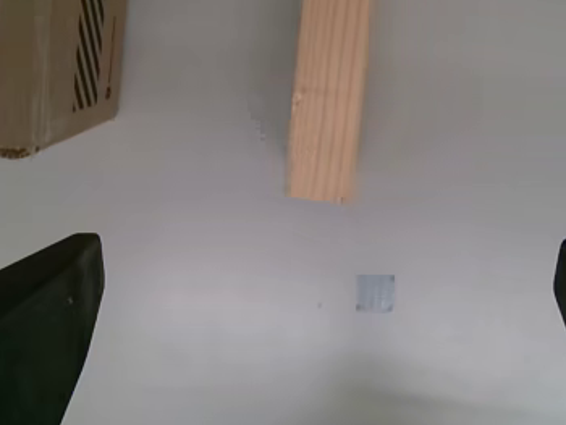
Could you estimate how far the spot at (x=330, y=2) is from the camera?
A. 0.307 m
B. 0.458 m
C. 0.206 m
A
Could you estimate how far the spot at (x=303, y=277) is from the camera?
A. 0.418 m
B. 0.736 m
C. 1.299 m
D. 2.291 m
A
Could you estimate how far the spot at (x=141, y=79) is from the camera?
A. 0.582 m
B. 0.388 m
B
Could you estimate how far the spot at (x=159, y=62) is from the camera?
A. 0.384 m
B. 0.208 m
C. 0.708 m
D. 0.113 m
A
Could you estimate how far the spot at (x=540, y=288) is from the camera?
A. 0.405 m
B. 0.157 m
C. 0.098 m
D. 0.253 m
A
